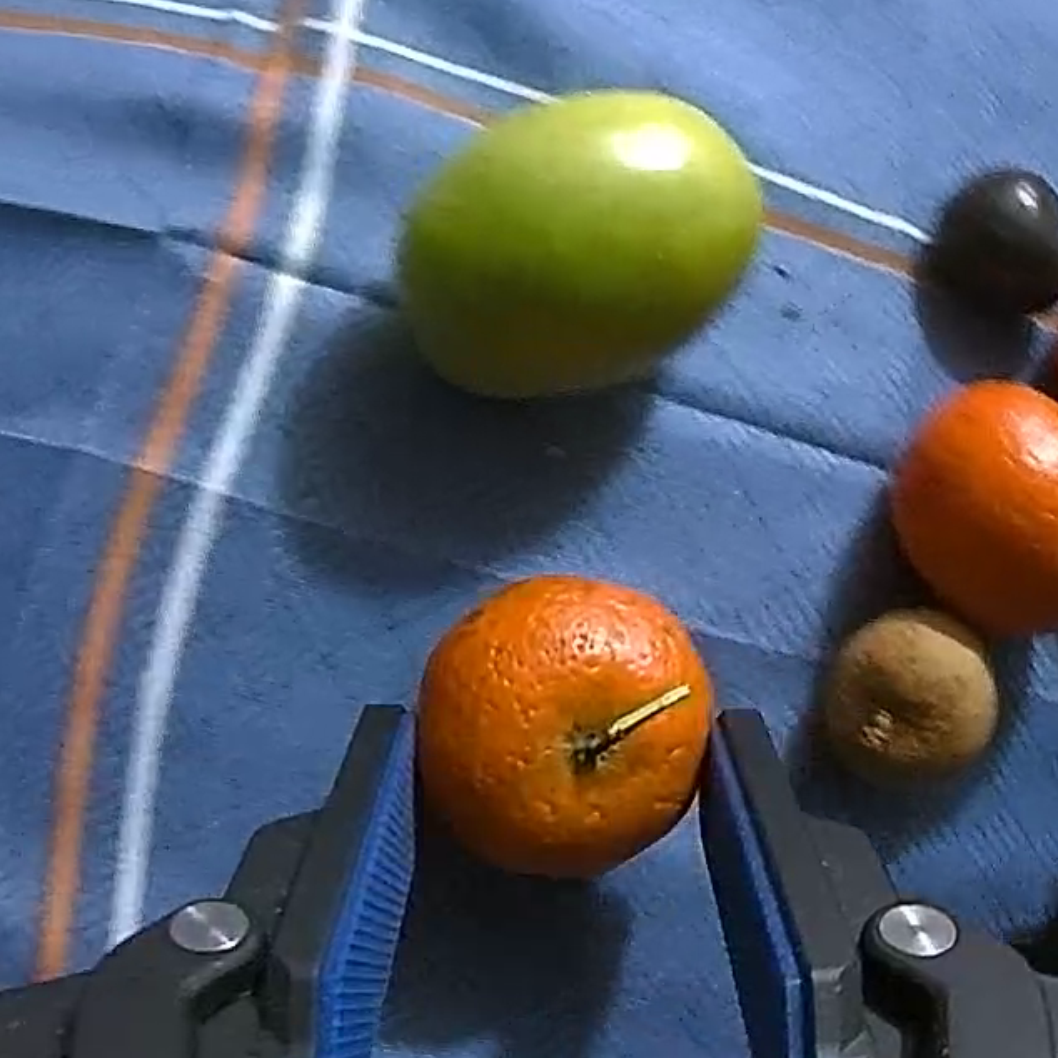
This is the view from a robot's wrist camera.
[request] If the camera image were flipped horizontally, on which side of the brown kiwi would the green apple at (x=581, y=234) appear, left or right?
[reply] Right.
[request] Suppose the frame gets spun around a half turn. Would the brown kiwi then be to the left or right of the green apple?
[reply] Left.
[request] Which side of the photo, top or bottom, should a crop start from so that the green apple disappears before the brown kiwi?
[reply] Top.
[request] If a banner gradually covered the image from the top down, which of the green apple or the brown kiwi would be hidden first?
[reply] The green apple.
